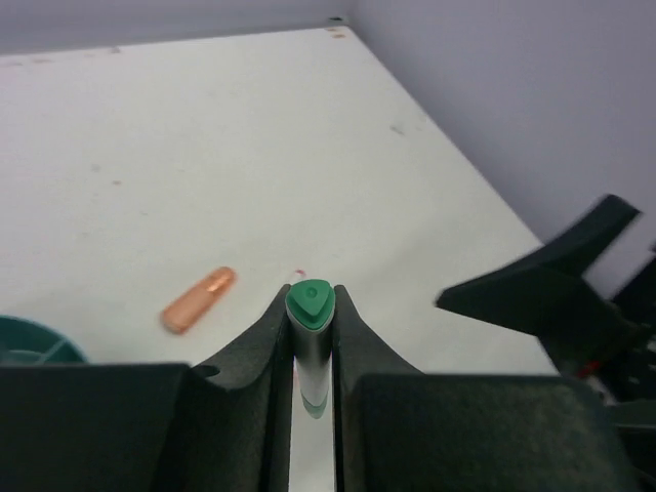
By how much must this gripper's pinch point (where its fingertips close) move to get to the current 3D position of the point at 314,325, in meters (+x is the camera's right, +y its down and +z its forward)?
(0.003, -0.006, -0.050)

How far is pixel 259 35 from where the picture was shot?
0.66m

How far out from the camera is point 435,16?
0.69 meters

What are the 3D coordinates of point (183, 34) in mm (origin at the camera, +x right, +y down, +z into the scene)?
(-228, -325, 599)

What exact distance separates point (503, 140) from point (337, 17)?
0.42 m

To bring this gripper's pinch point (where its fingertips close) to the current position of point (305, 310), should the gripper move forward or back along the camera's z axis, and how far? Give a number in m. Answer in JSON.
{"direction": "back", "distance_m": 0.049}

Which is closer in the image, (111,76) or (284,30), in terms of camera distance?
(111,76)

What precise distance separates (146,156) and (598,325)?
0.46 metres

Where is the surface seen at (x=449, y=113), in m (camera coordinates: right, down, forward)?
(0.213, -0.252, 0.738)

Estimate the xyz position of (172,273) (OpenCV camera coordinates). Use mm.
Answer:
(-163, 24, 402)

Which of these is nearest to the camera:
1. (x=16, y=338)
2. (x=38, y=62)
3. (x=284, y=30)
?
(x=16, y=338)

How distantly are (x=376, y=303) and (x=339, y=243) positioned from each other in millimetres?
88

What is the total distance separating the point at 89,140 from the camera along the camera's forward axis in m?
0.44

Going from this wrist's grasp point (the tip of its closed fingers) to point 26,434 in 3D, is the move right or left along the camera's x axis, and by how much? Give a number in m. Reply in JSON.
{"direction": "left", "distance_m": 0.016}

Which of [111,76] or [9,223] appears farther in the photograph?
[111,76]

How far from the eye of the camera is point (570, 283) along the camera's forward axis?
0.24 metres

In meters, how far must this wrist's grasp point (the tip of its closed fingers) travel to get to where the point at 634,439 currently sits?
0.13

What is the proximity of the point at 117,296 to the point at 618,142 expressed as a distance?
0.68 m

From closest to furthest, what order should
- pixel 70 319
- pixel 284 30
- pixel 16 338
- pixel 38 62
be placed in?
1. pixel 16 338
2. pixel 70 319
3. pixel 38 62
4. pixel 284 30

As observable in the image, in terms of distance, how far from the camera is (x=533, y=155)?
26.00 inches

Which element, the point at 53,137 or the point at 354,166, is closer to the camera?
the point at 53,137

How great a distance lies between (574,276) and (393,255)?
0.30m

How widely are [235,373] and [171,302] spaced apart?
344 millimetres

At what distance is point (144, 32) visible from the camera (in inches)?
22.24

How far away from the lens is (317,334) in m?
0.10

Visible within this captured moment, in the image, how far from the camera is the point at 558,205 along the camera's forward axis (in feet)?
2.17

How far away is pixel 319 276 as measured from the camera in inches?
18.35
